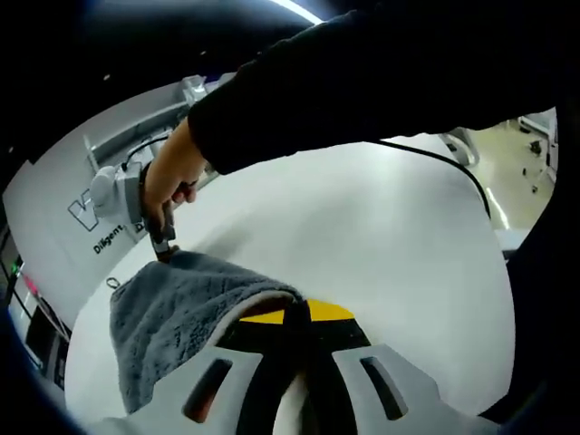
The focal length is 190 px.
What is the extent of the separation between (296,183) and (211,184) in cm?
78.5

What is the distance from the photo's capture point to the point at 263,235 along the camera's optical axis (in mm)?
237

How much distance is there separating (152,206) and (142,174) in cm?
4.2

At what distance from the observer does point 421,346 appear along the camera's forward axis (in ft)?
0.209

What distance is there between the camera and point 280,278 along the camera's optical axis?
0.520 feet

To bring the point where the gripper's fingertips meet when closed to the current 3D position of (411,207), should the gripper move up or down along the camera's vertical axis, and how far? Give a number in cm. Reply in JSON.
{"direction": "up", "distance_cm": 6.0}

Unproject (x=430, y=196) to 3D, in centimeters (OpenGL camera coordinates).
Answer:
(13.6, 2.1, -15.3)

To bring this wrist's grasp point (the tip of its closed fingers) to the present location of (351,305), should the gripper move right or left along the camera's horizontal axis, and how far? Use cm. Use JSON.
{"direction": "right", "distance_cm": 3.9}

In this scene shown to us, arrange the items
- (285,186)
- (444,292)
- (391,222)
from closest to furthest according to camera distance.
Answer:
1. (444,292)
2. (391,222)
3. (285,186)

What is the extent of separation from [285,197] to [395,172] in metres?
0.174

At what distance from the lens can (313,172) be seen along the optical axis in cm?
35.9

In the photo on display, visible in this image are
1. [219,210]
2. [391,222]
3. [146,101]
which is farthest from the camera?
[146,101]

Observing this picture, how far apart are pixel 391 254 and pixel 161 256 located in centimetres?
27.7

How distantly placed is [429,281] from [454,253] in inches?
1.18

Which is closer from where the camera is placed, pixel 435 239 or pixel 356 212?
pixel 435 239

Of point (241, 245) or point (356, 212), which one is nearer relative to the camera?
point (356, 212)

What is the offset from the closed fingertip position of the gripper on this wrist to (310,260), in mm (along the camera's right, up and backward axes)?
(18, 13, -37)

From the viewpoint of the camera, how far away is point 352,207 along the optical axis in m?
0.201

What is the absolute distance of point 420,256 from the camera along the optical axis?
111mm

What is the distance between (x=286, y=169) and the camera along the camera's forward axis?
1.550 ft

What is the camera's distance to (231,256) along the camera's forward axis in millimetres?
228

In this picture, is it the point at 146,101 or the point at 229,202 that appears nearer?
the point at 229,202

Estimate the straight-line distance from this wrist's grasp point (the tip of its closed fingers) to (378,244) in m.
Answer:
0.078

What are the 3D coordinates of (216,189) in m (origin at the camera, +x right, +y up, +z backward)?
(-0.312, 0.111, -0.734)

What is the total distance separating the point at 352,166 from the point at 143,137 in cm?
299.5

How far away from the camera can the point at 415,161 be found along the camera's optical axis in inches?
8.77

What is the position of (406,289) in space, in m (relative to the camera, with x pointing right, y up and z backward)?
(0.070, -0.045, -0.097)
